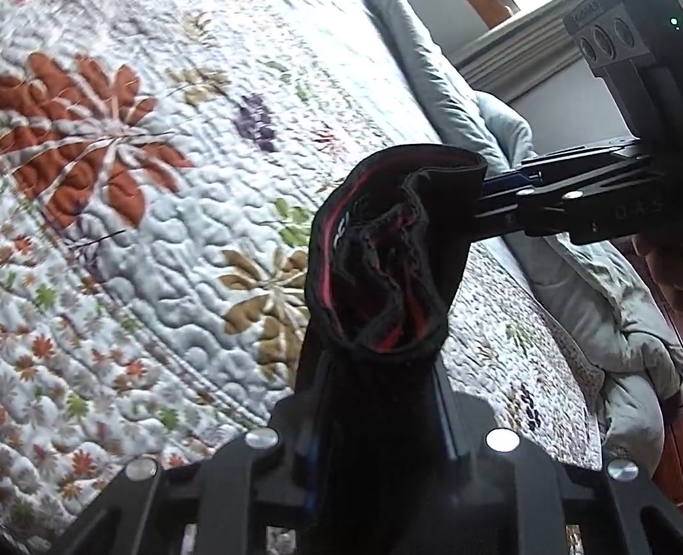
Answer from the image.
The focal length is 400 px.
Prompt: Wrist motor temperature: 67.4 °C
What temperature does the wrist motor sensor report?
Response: 67.4 °C

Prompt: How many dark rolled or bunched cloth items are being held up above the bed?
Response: There is one dark cloth item held up above the bed.

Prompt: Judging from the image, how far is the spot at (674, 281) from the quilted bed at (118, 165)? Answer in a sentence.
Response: The distance is about 0.358 m.

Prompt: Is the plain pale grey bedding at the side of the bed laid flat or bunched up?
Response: The pale grey bedding is bunched up.

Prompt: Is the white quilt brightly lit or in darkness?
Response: The white quilt is brightly lit.

